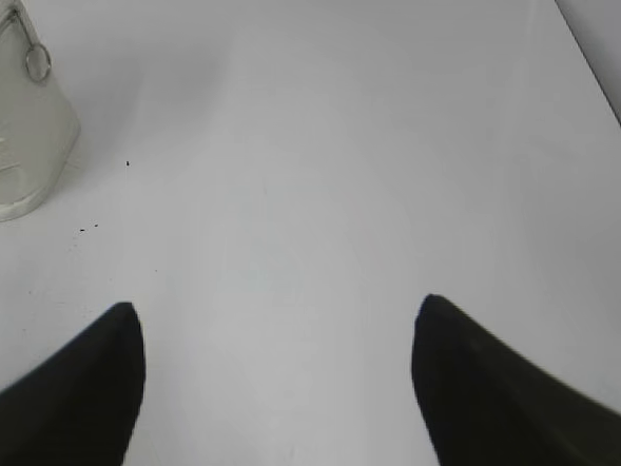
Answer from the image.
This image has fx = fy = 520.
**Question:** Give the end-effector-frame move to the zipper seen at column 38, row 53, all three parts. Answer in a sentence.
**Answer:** I'd say 17.3 cm left, 3.5 cm up and 31.2 cm forward.

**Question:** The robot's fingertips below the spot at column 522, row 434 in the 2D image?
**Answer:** No.

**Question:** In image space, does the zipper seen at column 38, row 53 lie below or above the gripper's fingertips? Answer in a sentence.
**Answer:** The zipper seen at column 38, row 53 appears above the gripper's fingertips in the picture.

